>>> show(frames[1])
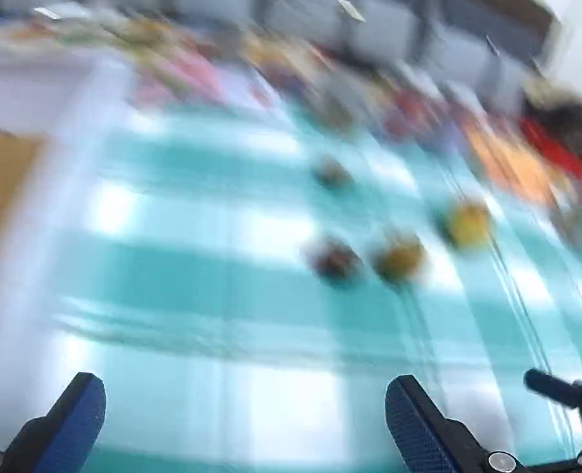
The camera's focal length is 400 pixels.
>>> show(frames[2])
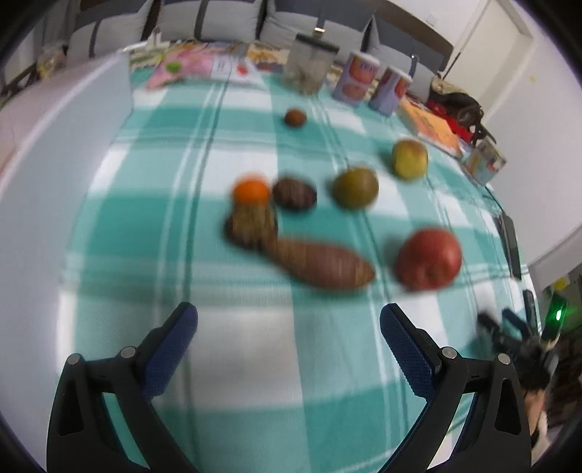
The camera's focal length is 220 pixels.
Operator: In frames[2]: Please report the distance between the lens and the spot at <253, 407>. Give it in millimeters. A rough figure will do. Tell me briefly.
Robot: Around 121 mm.
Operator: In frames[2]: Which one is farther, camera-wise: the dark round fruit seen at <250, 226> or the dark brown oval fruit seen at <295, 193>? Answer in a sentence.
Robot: The dark brown oval fruit, it's more distant.
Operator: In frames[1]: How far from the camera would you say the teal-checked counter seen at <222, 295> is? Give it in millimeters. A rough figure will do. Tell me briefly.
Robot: 311 mm or so.
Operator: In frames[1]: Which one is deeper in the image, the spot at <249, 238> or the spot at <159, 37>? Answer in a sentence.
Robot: The spot at <159, 37> is further.
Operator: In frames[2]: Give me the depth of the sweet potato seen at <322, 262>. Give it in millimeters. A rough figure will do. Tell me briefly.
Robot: Around 153 mm.
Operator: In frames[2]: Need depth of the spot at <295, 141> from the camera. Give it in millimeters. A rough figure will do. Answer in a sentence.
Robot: I'd say 271 mm.
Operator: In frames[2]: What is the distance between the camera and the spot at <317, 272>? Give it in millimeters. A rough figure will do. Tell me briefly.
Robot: About 153 mm from the camera.
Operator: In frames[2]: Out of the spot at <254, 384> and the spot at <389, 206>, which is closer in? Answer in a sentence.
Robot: I'd say the spot at <254, 384>.
